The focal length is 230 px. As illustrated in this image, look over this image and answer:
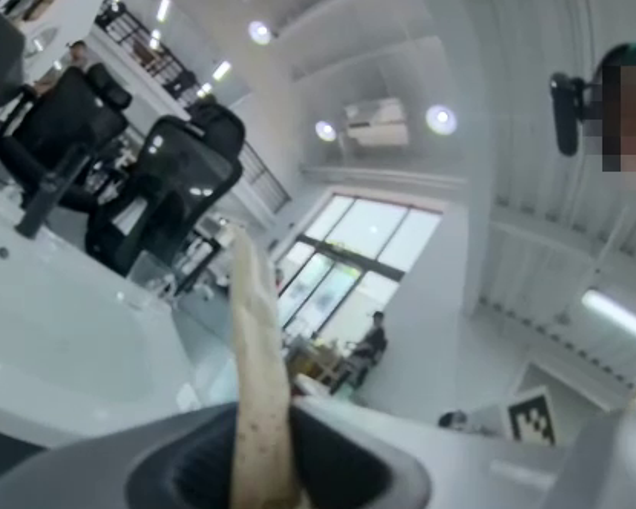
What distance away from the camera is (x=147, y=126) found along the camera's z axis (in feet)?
13.114

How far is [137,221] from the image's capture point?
72.6 cm

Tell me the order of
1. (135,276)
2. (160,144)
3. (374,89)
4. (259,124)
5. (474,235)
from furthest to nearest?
(259,124) → (374,89) → (474,235) → (160,144) → (135,276)

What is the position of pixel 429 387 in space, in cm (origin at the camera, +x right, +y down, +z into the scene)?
(157.8, 172.3, 275.2)

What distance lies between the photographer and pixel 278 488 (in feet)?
0.214

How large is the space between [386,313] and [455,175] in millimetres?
3213

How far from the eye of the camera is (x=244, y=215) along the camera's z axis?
21.372 ft

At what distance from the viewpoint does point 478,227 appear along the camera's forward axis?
2024 millimetres

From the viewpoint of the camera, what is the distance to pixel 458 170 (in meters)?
4.582

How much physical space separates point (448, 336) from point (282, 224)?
475.9cm

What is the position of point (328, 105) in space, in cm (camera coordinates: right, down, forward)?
(38.3, -383.9, 558.4)

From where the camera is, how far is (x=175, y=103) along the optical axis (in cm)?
412.6

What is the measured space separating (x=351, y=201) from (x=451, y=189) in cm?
241.3

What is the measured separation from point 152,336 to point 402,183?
590.7 centimetres

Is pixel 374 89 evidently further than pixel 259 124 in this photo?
No

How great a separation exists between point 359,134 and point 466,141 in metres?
4.350

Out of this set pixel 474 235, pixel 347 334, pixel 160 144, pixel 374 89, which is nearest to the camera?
pixel 160 144

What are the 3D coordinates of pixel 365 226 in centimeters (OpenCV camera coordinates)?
(111.3, -66.7, 549.4)

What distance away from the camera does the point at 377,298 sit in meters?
4.368

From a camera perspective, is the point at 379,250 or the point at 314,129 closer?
the point at 379,250

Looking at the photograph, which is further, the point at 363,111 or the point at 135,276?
the point at 363,111

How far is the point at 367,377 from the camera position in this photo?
313.9 cm

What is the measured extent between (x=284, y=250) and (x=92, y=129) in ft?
16.443
